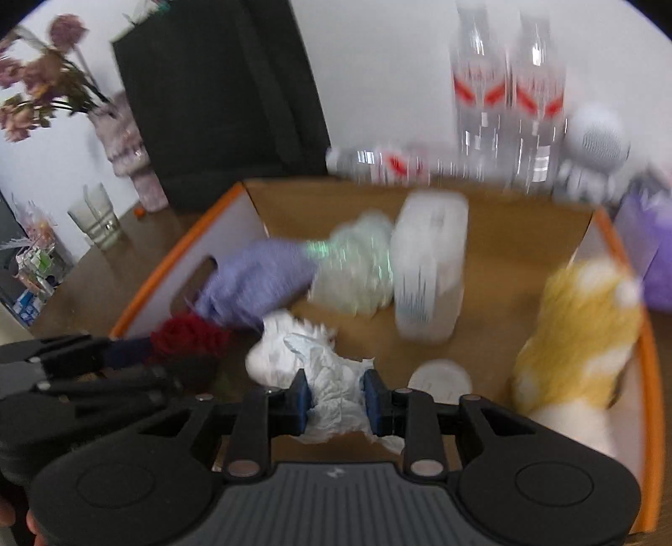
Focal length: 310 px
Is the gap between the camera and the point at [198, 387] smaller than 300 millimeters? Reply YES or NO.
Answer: YES
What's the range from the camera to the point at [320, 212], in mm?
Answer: 281 millimeters
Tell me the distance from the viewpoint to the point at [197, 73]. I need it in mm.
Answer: 255 millimeters
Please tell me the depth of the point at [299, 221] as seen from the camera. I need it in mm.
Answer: 299 millimeters
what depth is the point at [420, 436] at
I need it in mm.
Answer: 69 millimeters
